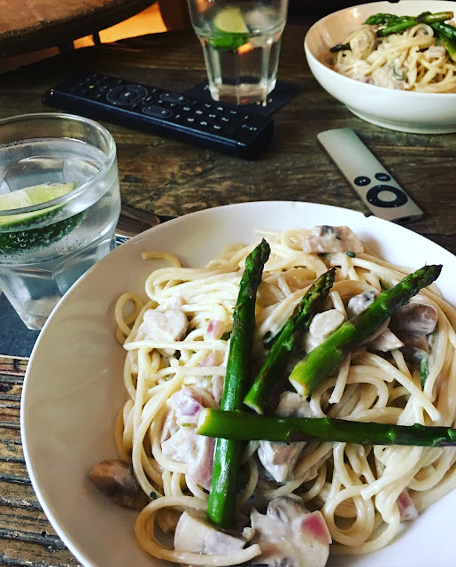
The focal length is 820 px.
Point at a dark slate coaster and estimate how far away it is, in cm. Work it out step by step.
Pixel: (266, 110)
Endpoints: (183, 93), (299, 92)
Apparent size = sqrt((299 - 183)^2 + (93 - 92)^2) = 116 px
Physical size: about 9.7 cm
Depth = focal length * physical size / apparent size = 820 * 9.7 / 116 = 68.6 cm
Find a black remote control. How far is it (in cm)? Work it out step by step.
Pixel: (165, 113)
Endpoints: (48, 90), (271, 138)
Apparent size = sqrt((271 - 48)^2 + (138 - 90)^2) = 228 px
Physical size: about 17.7 cm
Depth = focal length * physical size / apparent size = 820 * 17.7 / 228 = 63.7 cm
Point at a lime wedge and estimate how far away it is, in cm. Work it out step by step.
Pixel: (228, 30)
Endpoints: (223, 50), (235, 8)
Apparent size = sqrt((235 - 223)^2 + (50 - 8)^2) = 44 px
Physical size: about 3.5 cm
Depth = focal length * physical size / apparent size = 820 * 3.5 / 44 = 65.2 cm
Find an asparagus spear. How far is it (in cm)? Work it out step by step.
Pixel: (236, 389)
Endpoints: (218, 524), (263, 240)
Apparent size = sqrt((263 - 218)^2 + (524 - 240)^2) = 288 px
Physical size: about 14.3 cm
Depth = focal length * physical size / apparent size = 820 * 14.3 / 288 = 40.7 cm
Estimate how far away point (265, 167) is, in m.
0.608
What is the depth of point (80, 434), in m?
0.423
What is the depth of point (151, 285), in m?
0.488
